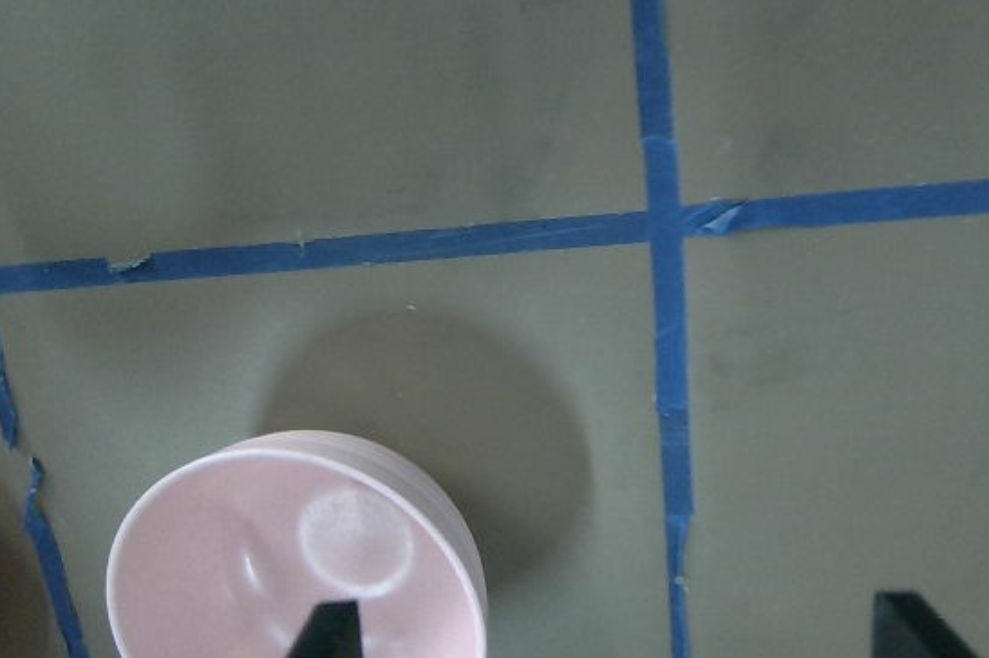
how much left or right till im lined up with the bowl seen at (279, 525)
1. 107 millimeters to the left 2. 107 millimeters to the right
1.
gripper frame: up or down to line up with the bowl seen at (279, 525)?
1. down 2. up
1.
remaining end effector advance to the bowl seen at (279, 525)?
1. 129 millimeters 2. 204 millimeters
1.
